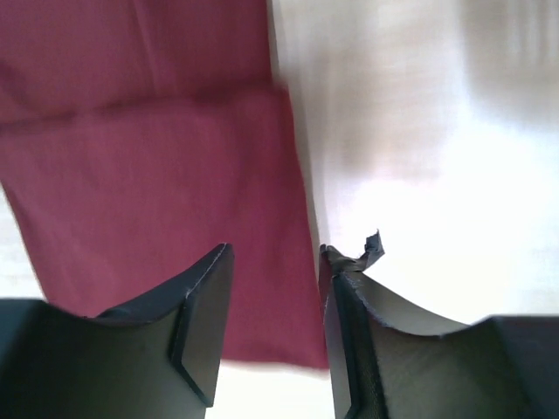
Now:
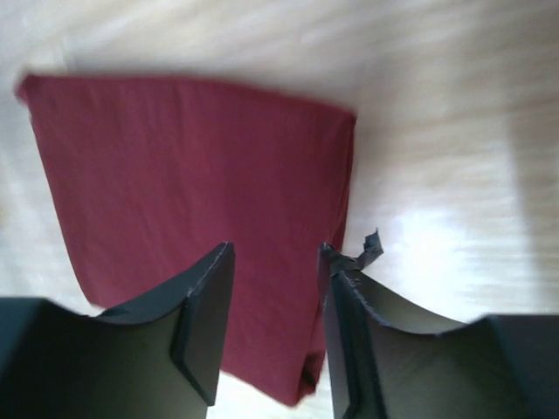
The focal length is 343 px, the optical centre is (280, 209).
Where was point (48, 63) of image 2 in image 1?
out of view
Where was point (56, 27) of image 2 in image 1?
out of view
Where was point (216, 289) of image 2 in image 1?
on the gripper
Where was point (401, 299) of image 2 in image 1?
on the gripper
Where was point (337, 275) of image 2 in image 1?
on the gripper
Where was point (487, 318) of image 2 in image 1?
on the gripper
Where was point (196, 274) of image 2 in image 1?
on the gripper
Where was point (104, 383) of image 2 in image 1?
on the gripper
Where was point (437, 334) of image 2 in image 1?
on the gripper
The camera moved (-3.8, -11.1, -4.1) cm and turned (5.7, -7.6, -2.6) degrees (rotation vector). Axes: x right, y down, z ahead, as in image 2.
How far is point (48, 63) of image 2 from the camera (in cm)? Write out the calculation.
Match in image 1: out of view, so can't triangulate
Depth by eye ≈ 28.0 cm
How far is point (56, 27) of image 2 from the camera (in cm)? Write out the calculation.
Match in image 1: out of view, so can't triangulate
Depth by eye ≈ 26.2 cm
